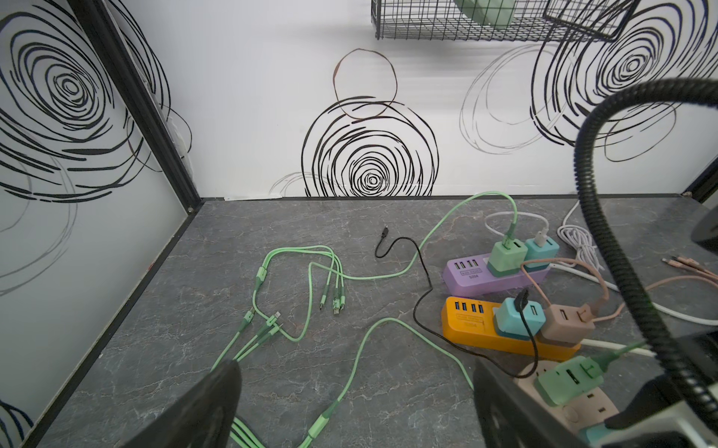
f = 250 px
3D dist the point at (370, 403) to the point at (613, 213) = 619 millimeters
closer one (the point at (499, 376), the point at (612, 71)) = The point at (499, 376)
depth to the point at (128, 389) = 305 millimeters
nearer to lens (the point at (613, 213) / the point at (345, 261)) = The point at (345, 261)
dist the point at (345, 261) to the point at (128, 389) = 321 millimeters
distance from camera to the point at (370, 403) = 293 millimeters
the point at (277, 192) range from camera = 615 millimeters
